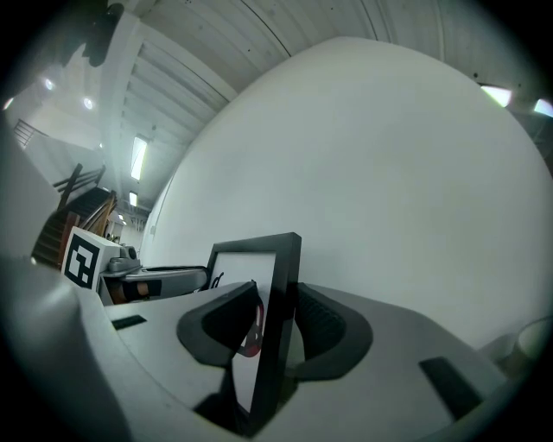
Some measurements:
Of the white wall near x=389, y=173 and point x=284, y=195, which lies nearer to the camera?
The white wall near x=389, y=173.
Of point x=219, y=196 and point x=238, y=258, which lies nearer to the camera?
Point x=238, y=258.
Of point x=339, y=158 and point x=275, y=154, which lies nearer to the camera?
Point x=339, y=158.
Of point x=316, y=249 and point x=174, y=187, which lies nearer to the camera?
Point x=316, y=249.
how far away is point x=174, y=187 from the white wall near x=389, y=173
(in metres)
1.293 meters.
